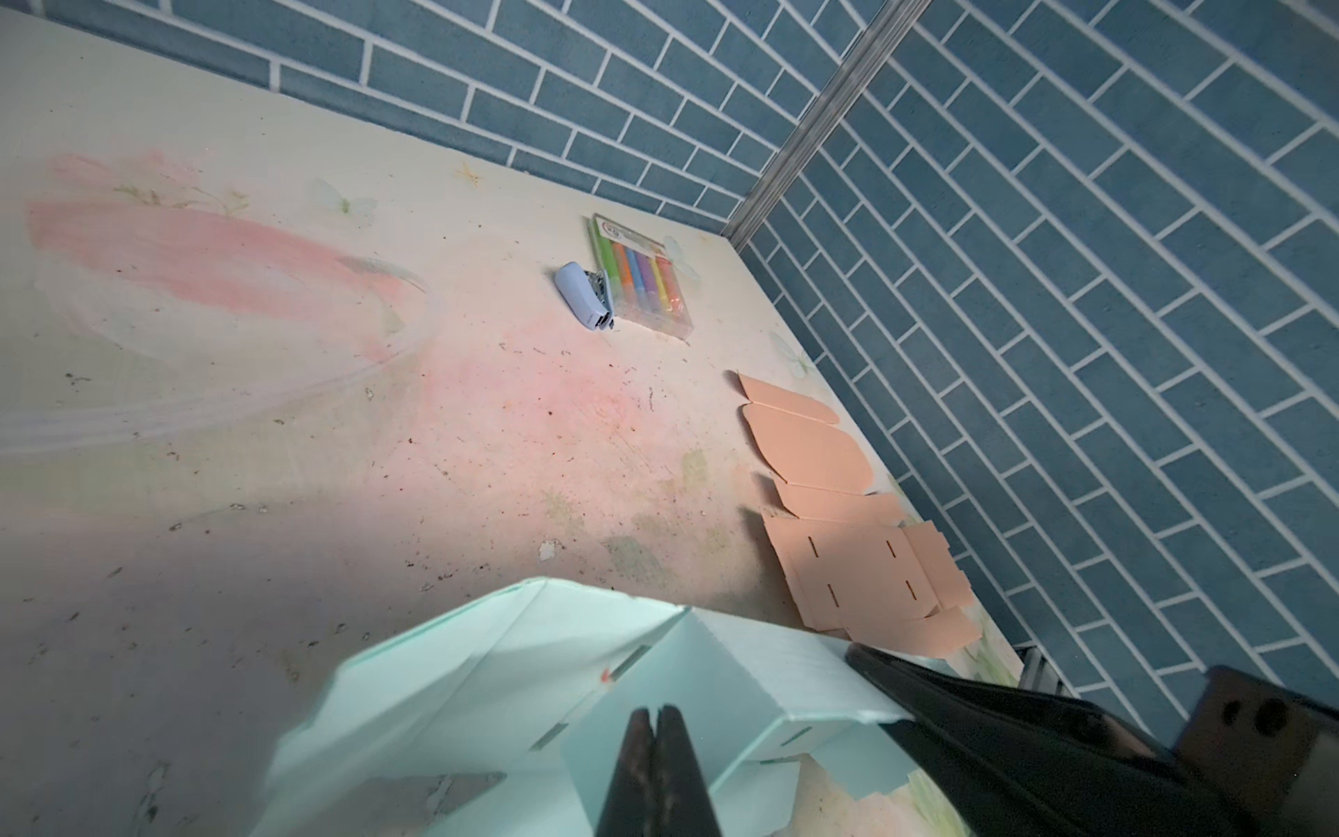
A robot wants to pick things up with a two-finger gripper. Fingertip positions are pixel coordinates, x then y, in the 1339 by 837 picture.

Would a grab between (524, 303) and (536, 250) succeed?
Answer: No

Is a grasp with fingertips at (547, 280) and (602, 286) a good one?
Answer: Yes

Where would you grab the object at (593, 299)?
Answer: [[543, 273], [622, 329]]

